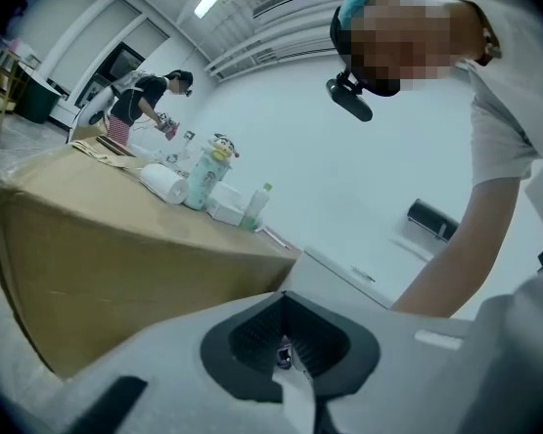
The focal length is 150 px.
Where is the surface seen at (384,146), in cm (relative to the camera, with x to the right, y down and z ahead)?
(59.9, -38.4, 61.8)

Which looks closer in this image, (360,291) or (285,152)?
(360,291)

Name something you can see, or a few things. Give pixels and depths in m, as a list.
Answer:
- paper roll (162, 182): 0.287 m

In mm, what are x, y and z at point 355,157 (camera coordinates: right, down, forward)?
(447, -321, 692)

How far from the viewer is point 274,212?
2.819 feet

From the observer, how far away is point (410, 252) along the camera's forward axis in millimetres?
452

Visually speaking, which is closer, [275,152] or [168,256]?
[168,256]

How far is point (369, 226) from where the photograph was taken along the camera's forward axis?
57.4 centimetres

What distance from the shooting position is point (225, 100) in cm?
204.7

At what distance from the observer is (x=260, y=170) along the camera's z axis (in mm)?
1032

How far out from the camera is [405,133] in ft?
1.858

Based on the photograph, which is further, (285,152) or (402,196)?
(285,152)

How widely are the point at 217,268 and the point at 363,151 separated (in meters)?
0.853

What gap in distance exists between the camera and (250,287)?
0.386 m

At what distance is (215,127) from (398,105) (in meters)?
2.009

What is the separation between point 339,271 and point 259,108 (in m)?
1.652

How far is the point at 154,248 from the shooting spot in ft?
0.513

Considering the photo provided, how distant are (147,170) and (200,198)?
6.01 inches
